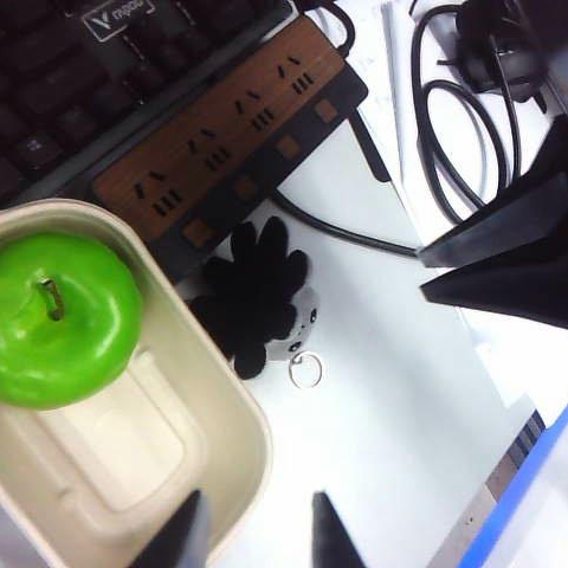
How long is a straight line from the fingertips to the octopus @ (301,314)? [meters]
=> approx. 0.207 metres
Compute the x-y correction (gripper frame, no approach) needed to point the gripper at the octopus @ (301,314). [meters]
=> right: 0.001 metres, down: 0.081 metres
